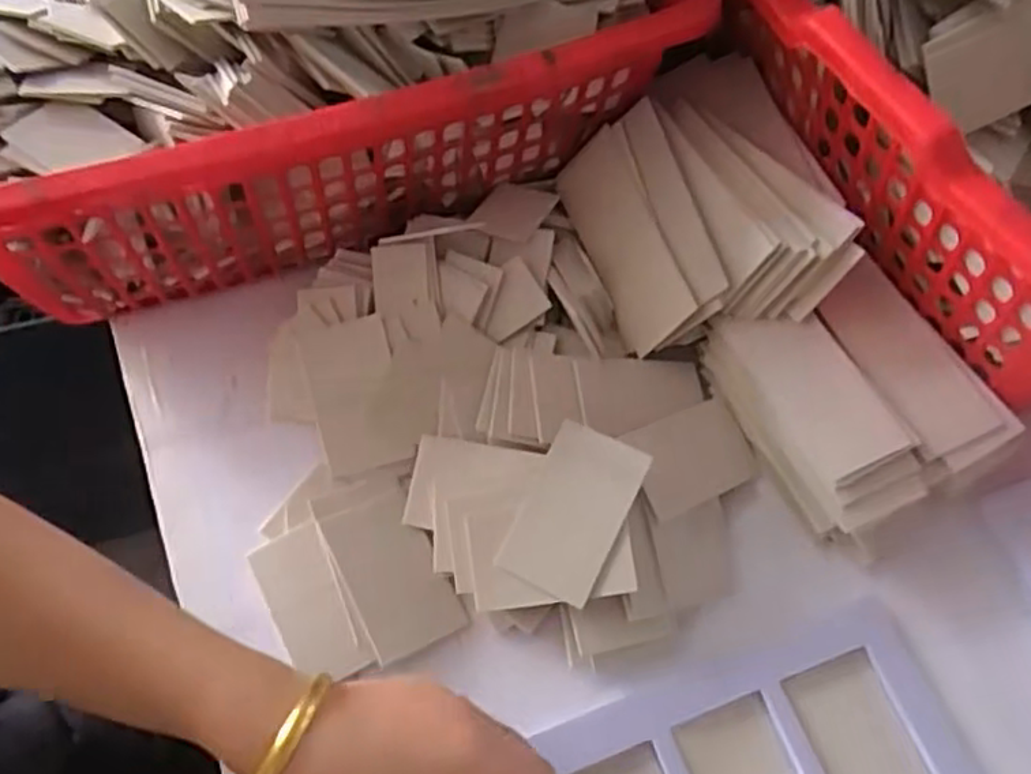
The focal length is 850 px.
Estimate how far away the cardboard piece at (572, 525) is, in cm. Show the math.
Opposite edges: (611, 437), (535, 588)
Real size ≈ 9.1 cm
Size in the image = √((611 − 535)² + (588 − 437)²) = 169 px
Distance = focal length × real size / size in the image = 850 × 9.1 / 169 = 45.8 cm
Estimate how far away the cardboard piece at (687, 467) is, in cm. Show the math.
Opposite edges: (644, 491), (748, 444)
Real size ≈ 6.8 cm
Size in the image = √((748 − 644)² + (491 − 444)²) = 114 px
Distance = focal length × real size / size in the image = 850 × 6.8 / 114 = 50.7 cm
